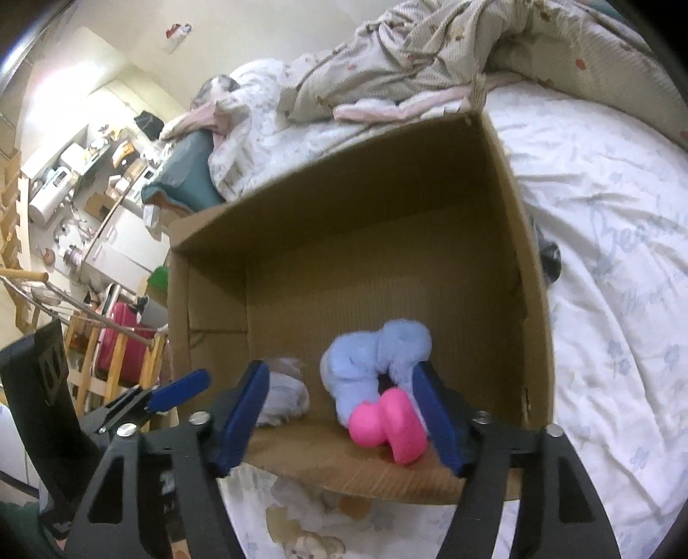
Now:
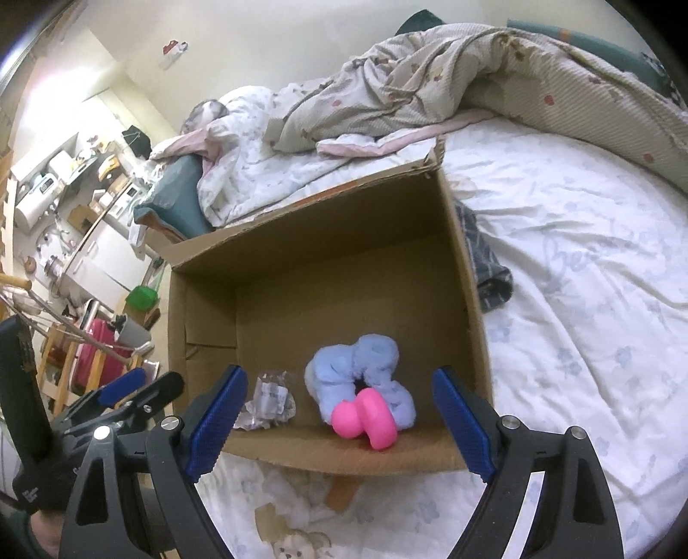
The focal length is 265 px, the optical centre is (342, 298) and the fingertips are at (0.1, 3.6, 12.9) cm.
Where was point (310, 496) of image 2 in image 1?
[325, 498]
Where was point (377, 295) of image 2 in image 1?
[405, 272]
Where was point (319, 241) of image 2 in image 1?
[336, 209]
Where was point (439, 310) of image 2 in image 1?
[480, 291]
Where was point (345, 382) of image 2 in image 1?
[367, 378]
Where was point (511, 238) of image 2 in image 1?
[556, 208]
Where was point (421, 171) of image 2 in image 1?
[459, 115]
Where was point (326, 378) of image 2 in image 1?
[343, 374]
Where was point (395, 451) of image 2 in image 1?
[424, 467]
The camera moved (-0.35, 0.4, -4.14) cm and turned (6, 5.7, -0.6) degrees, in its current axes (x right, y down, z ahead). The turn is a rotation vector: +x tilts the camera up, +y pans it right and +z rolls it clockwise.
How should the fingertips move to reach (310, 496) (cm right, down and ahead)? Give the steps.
Same point in image 1: (325, 498)
Lens distortion: large, but it has little effect on this depth
Corrected for the turn = (325, 498) rotated by (-6, -5.7, 0.6) degrees = (293, 548)
Shift in y = 548 - 496 = 52 px
Pixels from centre = 548 - 298 = 250 px
Depth = (focal length * move down - pixels from centre * move ahead) / shift = (265 * 0.4 - 250 * (-4.14)) / 52 = (106 - (-1035)) / 52 = 1141 / 52 = 21.9 cm
Right of the camera ~ -3.4 cm
Down from the camera ~ 20.7 cm
Offset = (right, down, depth) - fingertips = (-3.4, 20.7, 21.9) - (0.1, 3.6, 12.9) = (-3.5, 17.1, 9.0) cm
Would closing now pinch that exact spot? no
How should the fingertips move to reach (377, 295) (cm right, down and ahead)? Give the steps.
Same point in image 1: (405, 272)
Lens distortion: small
Corrected for the turn = (405, 272) rotated by (-6, -5.7, 0.6) degrees = (378, 301)
Shift in y = 301 - 295 = 6 px, too small to triangulate
Estimated depth ~ 25.7 cm
Right of the camera = (x - centre x) * depth / focal length = (377 - 342) * 25.7 / 265 = 3.4 cm
Down from the camera = (y - centre y) * depth / focal length = (295 - 298) * 25.7 / 265 = -0.3 cm
Offset = (right, down, depth) - fingertips = (3.4, -0.3, 25.7) - (0.1, 3.6, 12.9) = (3.3, -3.9, 12.8) cm
Would closing now pinch that exact spot? no
